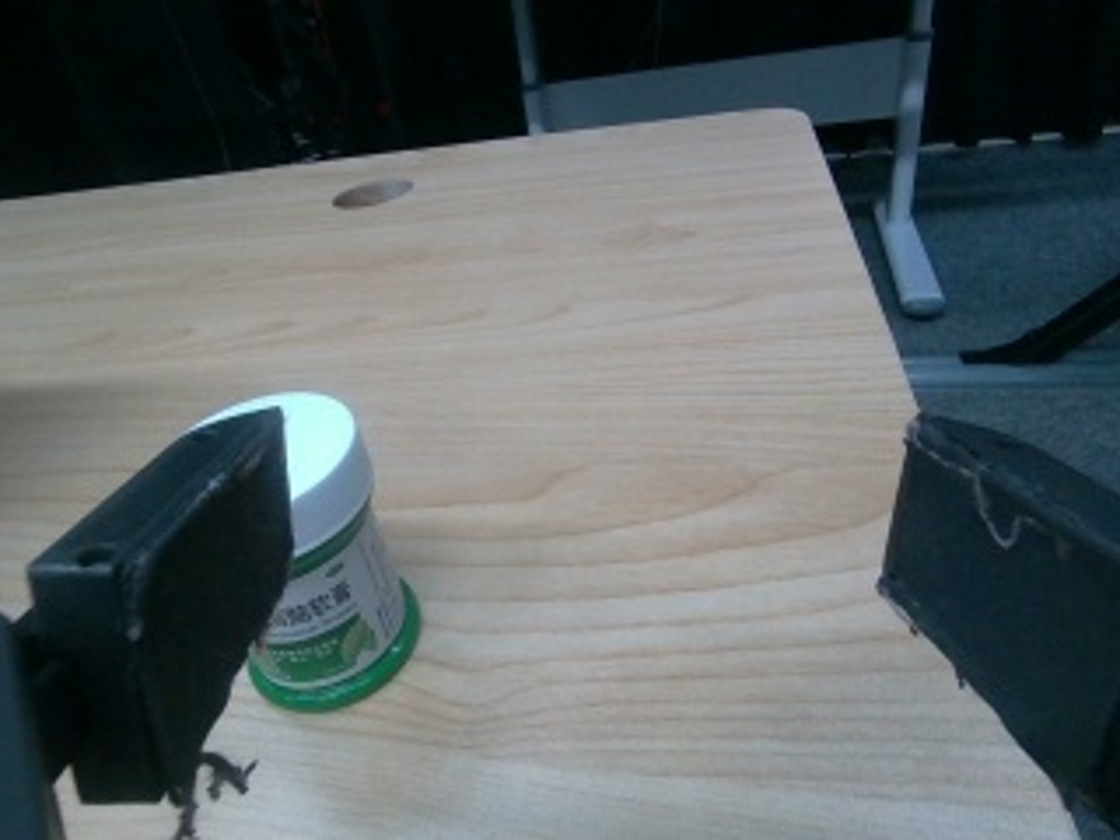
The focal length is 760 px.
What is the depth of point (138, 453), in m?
0.25
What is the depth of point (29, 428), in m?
0.28
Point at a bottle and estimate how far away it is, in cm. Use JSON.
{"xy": [337, 607], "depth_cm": 14.9}
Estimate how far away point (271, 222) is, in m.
0.44
